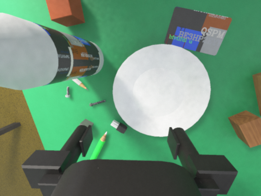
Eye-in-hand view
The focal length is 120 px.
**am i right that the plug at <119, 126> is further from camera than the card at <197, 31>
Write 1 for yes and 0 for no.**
1

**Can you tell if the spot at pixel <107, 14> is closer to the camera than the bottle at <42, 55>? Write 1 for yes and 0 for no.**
0

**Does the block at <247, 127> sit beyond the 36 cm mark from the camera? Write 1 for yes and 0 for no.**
0

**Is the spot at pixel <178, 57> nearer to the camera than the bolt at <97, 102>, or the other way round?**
The spot at pixel <178, 57>

